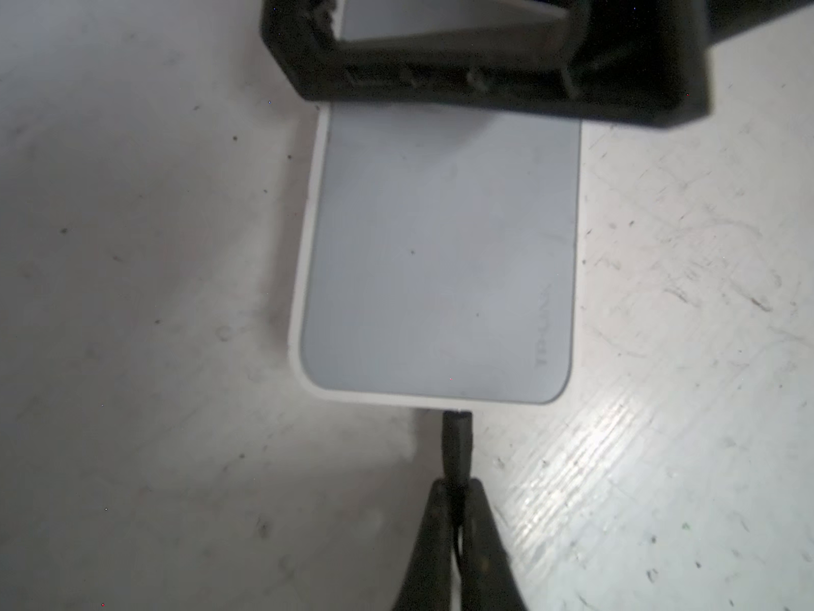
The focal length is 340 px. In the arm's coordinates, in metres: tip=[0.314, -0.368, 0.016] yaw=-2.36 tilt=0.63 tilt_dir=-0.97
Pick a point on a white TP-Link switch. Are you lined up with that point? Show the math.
White TP-Link switch: pixel (432, 253)
Going straight down, the gripper lands at: (449, 490)
Error right in the image ≈ -0.007 m
Error up in the image ≈ 0.059 m
Image right, in the arm's axes = (cos(yaw), sin(yaw)) = (cos(-2.36), sin(-2.36)) = (-0.710, -0.704)
Image up, in the arm's axes = (-sin(yaw), cos(yaw)) = (0.704, -0.710)
Move = error right × image right + error up × image up = -0.007 × (-0.710, -0.704) + 0.059 × (0.704, -0.710) = (0.047, -0.037) m
Goal = tip + move = (0.314, -0.368) + (0.047, -0.037) = (0.361, -0.405) m
Length of the move = √(0.047² + (-0.037)²) = 0.060 m
Lined up (within 0.02 m)? 0.060 ≥ 0.02, so no
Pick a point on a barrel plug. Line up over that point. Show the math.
Barrel plug: pixel (457, 439)
Going straight down, the gripper lands at: (449, 490)
Error right in the image ≈ 0.001 m
Error up in the image ≈ 0.014 m
Image right, in the arm's axes = (cos(yaw), sin(yaw)) = (cos(-2.36), sin(-2.36)) = (-0.710, -0.704)
Image up, in the arm's axes = (-sin(yaw), cos(yaw)) = (0.704, -0.710)
Move = error right × image right + error up × image up = 0.001 × (-0.710, -0.704) + 0.014 × (0.704, -0.710) = (0.009, -0.011) m
Goal = tip + move = (0.314, -0.368) + (0.009, -0.011) = (0.323, -0.379) m
Length of the move = √(0.009² + (-0.011)²) = 0.014 m
Lined up before moving (within 0.02 m)? 0.014 < 0.02, so yes
